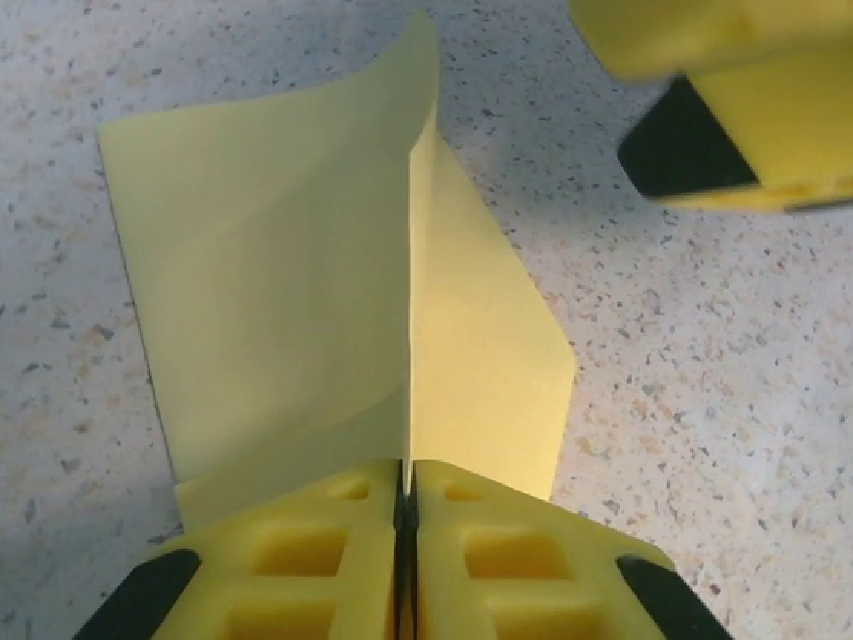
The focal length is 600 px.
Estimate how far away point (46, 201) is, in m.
0.137
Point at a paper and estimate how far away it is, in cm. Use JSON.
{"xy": [339, 309], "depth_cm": 13.9}
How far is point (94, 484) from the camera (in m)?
0.107
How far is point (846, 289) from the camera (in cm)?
18.9
